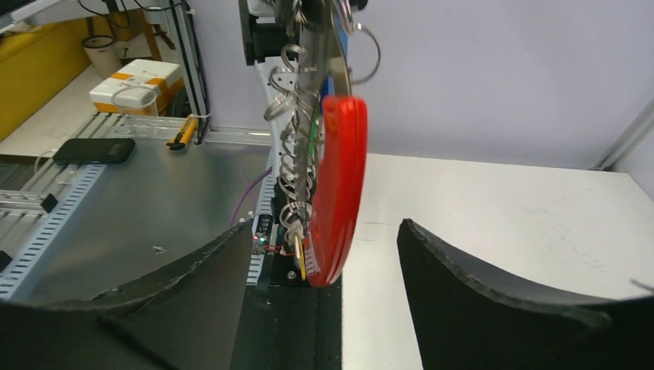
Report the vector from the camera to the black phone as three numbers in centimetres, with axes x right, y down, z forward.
[-53.5, -8.0, 71.3]
